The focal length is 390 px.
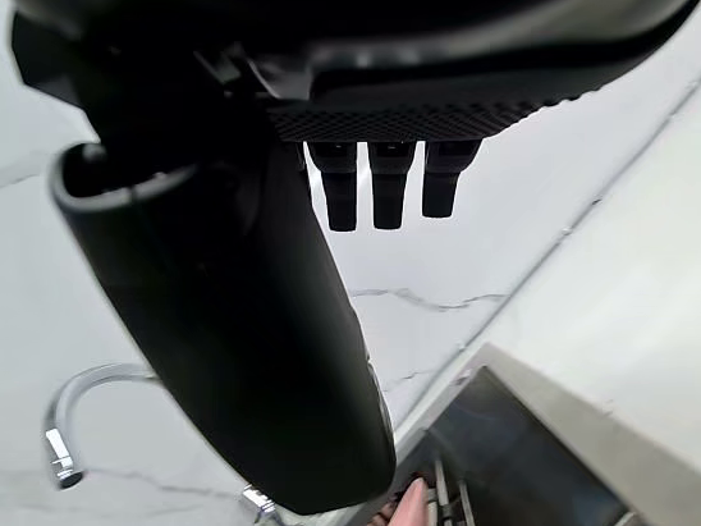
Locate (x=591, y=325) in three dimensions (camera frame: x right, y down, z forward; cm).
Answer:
(21.1, 5.5, 32.6)

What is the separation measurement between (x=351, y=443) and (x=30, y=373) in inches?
23.62

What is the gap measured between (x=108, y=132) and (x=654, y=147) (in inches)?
26.31

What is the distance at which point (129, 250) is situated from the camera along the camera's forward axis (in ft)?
0.172

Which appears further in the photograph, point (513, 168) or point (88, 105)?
point (513, 168)

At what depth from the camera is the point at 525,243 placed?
1.770 ft

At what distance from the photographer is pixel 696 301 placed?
0.249 meters

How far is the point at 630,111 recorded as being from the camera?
525mm

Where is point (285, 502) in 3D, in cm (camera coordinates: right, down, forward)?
(-1.4, 5.4, 8.8)

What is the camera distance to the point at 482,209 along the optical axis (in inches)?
21.78

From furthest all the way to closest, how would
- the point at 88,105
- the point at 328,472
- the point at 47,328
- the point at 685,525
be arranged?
the point at 47,328, the point at 685,525, the point at 328,472, the point at 88,105

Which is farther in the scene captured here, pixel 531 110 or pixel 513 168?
pixel 513 168

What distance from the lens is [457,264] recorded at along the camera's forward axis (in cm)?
55.4

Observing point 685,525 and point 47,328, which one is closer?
point 685,525

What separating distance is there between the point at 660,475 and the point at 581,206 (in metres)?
0.450

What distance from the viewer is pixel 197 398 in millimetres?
69

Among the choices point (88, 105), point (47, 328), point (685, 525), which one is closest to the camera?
point (88, 105)

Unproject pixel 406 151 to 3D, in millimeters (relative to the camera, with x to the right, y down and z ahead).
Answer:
(17, -35, 119)

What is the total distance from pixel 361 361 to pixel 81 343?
557 mm

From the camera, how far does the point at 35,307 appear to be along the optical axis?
51.2 cm

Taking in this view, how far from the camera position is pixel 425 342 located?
0.553 metres

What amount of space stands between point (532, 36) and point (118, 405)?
645mm
